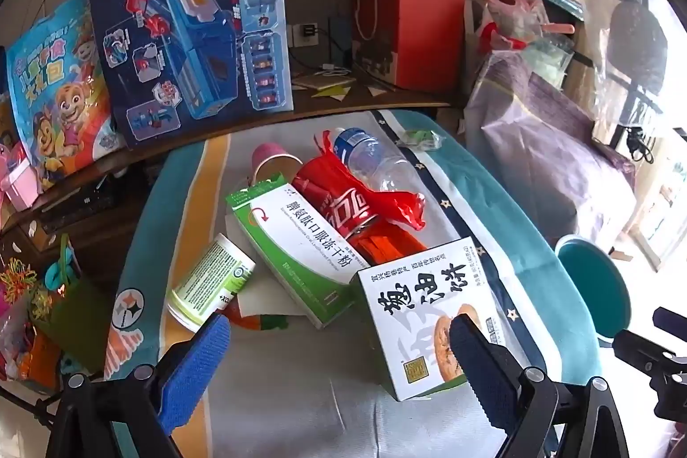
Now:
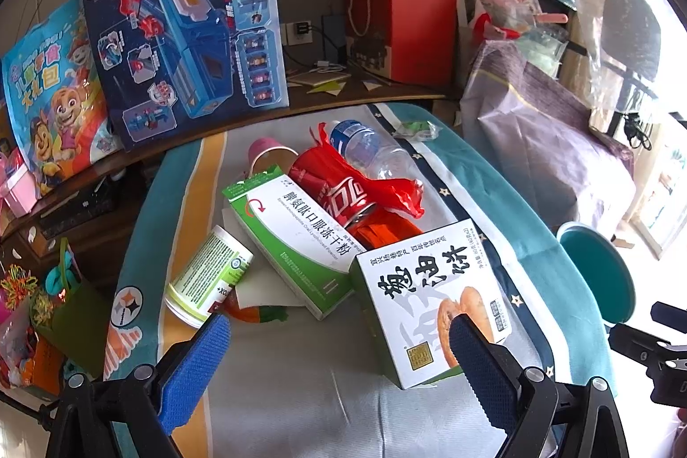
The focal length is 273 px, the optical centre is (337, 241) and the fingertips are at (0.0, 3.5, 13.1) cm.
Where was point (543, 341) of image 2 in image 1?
[537, 354]
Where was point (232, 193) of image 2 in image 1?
[236, 200]
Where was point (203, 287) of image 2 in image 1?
[206, 295]
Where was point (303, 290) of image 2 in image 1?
[304, 301]
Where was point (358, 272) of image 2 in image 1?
[358, 286]
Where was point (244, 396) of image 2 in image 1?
[243, 401]
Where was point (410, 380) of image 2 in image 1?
[406, 392]
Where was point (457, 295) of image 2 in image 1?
[454, 312]
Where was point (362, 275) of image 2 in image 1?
[363, 291]
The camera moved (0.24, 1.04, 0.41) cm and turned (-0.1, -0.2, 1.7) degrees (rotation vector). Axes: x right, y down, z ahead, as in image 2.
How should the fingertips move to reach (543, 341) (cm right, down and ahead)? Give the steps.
Match in image 1: (537, 354)
Lens distortion: too large to triangulate
Depth by eye ≈ 20.7 cm
Right of the camera ≈ 21.1 cm
Down from the camera ≈ 10.2 cm
Offset = (right, down, depth) - fingertips = (21.1, 10.2, 20.7) - (0.0, 3.5, 13.1) = (21.1, 6.7, 7.6) cm
Would the fingertips close on that exact spot? no
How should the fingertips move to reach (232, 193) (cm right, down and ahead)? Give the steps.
Match in image 1: (236, 200)
Lens distortion: too large to triangulate
Depth by eye ≈ 26.5 cm
Right of the camera ≈ -10.8 cm
Down from the camera ≈ -5.0 cm
Offset = (right, down, depth) - fingertips = (-10.8, -5.0, 26.5) - (0.0, 3.5, 13.1) = (-10.8, -8.5, 13.4) cm
Would the fingertips close on that exact spot? no
